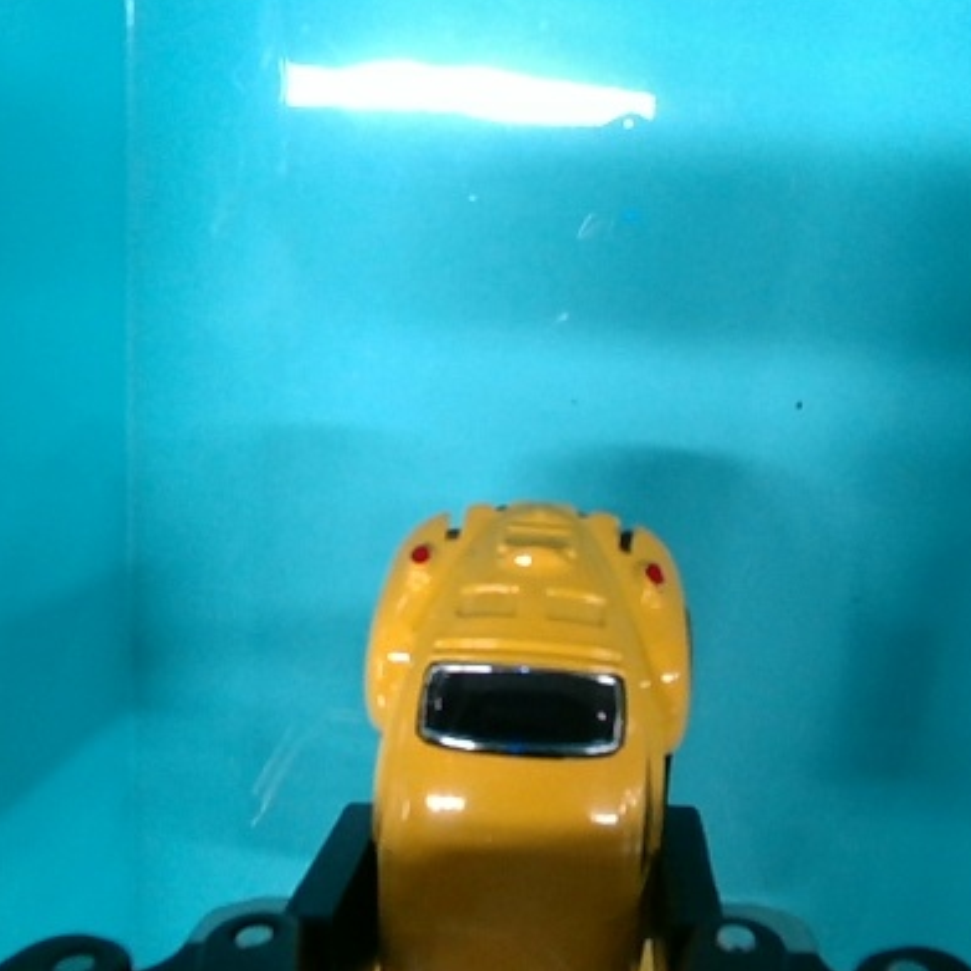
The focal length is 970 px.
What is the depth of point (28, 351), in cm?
16.5
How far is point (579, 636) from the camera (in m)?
0.128
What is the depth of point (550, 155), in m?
0.181
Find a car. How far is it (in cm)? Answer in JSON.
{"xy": [517, 795], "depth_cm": 12.2}
